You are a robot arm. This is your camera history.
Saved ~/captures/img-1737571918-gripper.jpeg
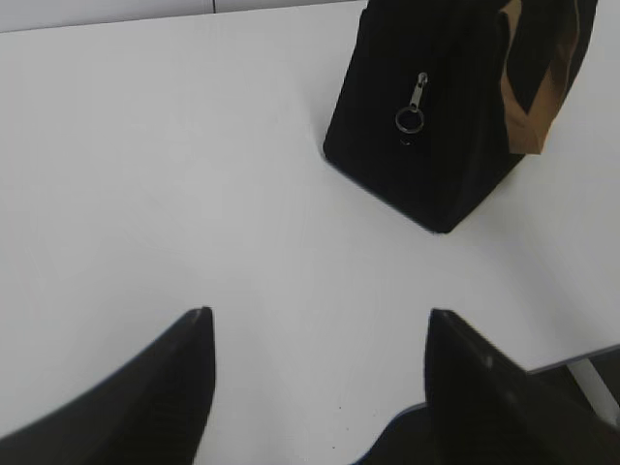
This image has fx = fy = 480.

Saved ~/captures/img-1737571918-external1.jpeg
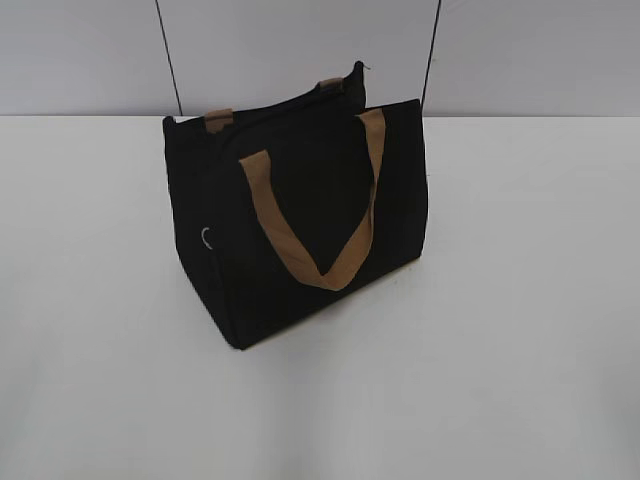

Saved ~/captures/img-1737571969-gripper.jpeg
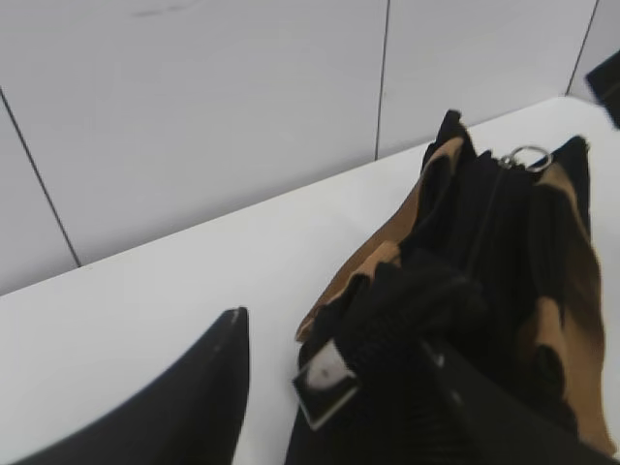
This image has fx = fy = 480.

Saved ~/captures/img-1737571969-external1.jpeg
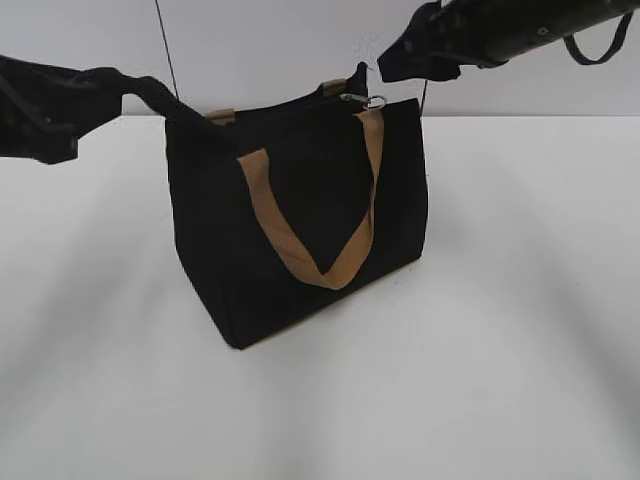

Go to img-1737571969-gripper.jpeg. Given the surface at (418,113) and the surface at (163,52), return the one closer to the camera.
It looks like the surface at (163,52) is nearer.
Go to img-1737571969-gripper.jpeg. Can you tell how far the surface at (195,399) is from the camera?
That's 77mm.
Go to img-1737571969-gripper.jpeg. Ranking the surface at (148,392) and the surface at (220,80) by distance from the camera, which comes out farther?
The surface at (220,80) is the farther one.
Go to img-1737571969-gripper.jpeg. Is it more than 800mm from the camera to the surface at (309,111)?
no
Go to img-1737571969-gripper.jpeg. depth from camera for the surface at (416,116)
664mm from the camera.
